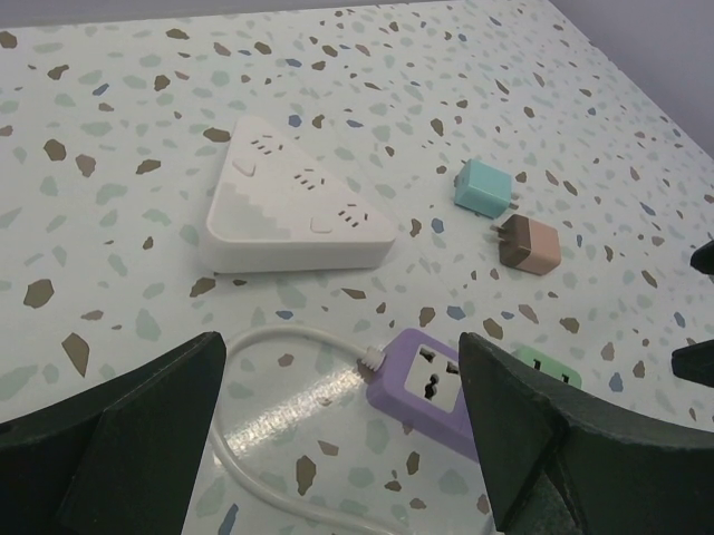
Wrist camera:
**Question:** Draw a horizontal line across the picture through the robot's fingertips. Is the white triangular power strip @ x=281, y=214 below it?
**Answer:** no

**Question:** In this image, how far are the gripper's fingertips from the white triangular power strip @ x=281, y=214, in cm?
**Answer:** ~15.3 centimeters

